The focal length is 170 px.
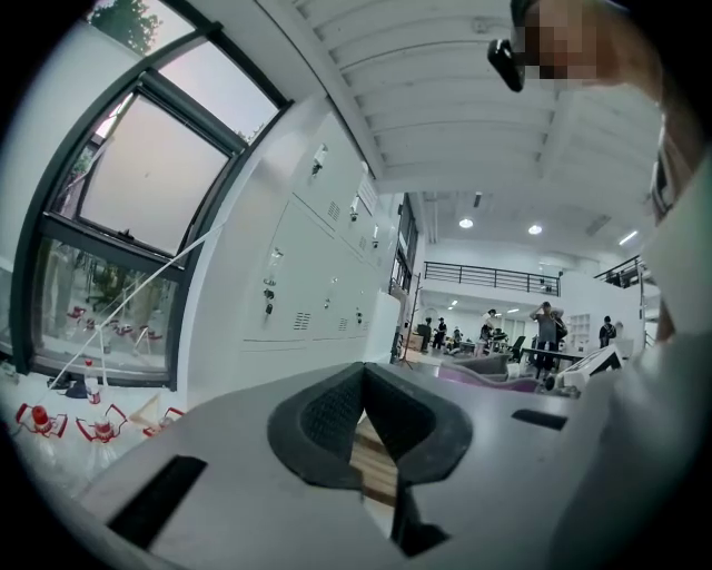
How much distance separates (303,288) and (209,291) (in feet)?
1.136

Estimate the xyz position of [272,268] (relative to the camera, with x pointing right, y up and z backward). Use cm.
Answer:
(-23.7, 4.1, -43.3)

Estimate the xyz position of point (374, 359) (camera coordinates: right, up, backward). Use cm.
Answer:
(12.3, -56.8, -120.0)

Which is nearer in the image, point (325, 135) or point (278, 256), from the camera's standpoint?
point (278, 256)

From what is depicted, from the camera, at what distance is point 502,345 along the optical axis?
3336mm

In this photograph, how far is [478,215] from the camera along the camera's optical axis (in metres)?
4.534

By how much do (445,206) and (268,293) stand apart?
590.9 centimetres

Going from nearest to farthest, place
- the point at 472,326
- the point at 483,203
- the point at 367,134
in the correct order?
the point at 367,134 → the point at 483,203 → the point at 472,326

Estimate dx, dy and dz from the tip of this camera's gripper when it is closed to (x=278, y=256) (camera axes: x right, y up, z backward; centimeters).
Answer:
(-23.2, 13.0, -33.6)

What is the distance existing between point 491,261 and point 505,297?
4.707 feet

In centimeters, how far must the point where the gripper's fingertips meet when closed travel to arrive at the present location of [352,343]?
85.0

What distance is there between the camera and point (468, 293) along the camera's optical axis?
16.973 ft

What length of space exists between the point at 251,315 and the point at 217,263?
0.987 feet

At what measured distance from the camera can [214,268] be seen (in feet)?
1.664

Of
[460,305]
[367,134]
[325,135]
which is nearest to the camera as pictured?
[325,135]

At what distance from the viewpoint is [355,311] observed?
901 millimetres

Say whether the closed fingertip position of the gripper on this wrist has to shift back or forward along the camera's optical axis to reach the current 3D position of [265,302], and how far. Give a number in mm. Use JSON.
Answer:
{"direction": "forward", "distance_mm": 314}

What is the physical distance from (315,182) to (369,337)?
37.93 inches

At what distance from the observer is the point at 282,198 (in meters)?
0.423

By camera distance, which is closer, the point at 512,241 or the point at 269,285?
the point at 269,285

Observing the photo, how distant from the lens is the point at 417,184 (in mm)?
1728

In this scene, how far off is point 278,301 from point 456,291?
6.028m

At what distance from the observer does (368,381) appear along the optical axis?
0.095 metres

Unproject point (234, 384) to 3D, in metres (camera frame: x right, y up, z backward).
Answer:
(-0.328, -0.268, -0.346)

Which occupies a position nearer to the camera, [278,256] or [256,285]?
[256,285]

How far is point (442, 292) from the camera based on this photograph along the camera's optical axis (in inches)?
211.45

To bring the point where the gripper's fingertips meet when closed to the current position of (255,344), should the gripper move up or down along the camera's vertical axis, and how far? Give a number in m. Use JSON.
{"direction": "down", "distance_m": 0.113}
